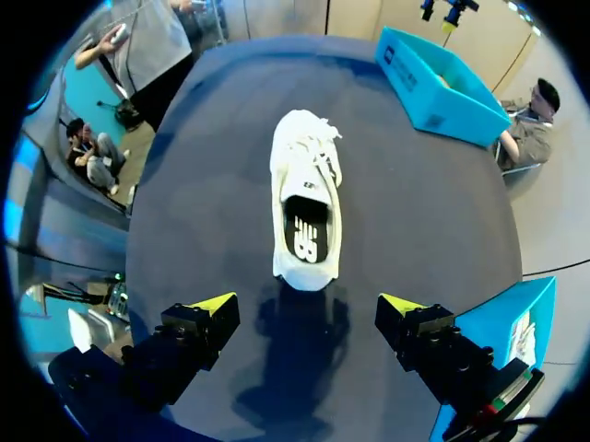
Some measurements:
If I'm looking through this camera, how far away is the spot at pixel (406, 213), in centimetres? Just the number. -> 30.5
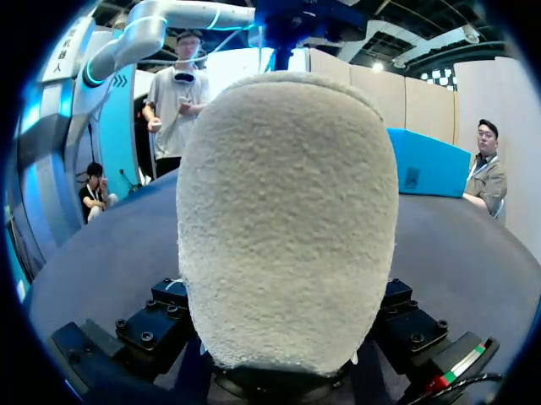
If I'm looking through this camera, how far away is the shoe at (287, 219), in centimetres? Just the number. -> 4.4
